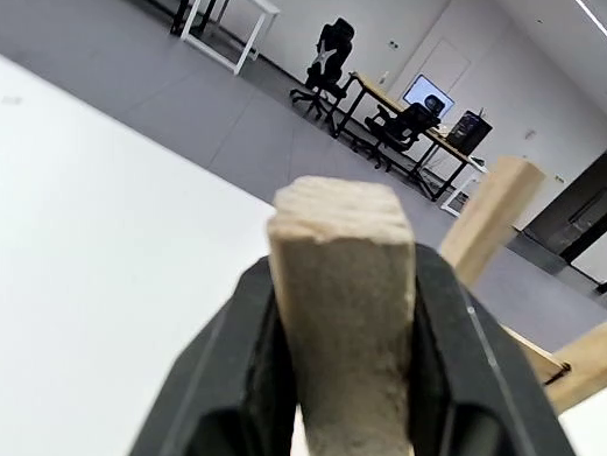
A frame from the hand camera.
Along the optical axis, pixel 13,271 is offset behind pixel 414,321 by 20 centimetres.
In this image, the depth of pixel 365,282 is roughly 6 centimetres.
Pixel 262,275 has a depth from the camera of 7 centimetres.
